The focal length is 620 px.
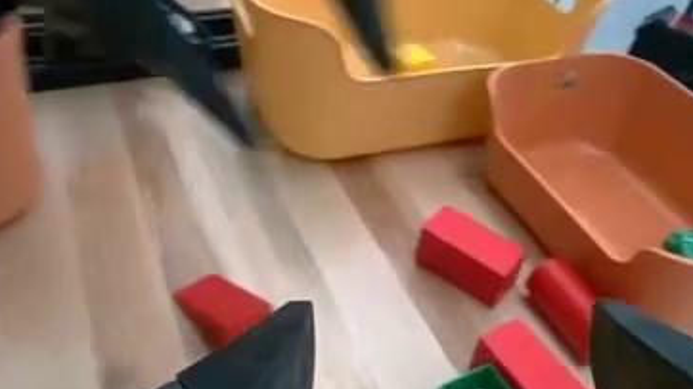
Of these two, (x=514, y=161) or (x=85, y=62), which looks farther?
(x=85, y=62)

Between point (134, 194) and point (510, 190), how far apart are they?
255 millimetres

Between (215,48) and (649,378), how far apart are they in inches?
20.20

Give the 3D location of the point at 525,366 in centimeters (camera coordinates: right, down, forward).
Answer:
(9.0, 8.7, 30.2)

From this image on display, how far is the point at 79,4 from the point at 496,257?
26.2 centimetres

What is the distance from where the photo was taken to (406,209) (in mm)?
434

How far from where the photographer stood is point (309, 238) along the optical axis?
0.406 m

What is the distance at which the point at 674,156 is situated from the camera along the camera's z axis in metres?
0.438

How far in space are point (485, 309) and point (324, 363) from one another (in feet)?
0.344

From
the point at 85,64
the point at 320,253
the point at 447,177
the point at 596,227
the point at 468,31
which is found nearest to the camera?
the point at 320,253

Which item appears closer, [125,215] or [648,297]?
[648,297]

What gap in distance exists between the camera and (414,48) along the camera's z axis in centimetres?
58.5

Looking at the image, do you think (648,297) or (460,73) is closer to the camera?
(648,297)

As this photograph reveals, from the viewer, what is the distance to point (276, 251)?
395 mm

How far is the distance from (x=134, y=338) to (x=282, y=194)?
14.4cm

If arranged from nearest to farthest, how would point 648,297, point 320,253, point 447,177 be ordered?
1. point 648,297
2. point 320,253
3. point 447,177

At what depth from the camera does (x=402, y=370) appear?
332mm

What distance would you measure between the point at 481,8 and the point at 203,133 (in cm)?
28.5

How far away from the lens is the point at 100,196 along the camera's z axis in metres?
0.423

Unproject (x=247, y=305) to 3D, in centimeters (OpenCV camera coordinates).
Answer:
(-5.2, 5.9, 33.3)

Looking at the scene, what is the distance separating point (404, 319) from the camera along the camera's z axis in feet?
1.178

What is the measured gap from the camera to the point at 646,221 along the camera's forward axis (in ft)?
1.425

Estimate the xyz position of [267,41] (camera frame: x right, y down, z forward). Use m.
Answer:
(-0.051, -0.099, 0.413)
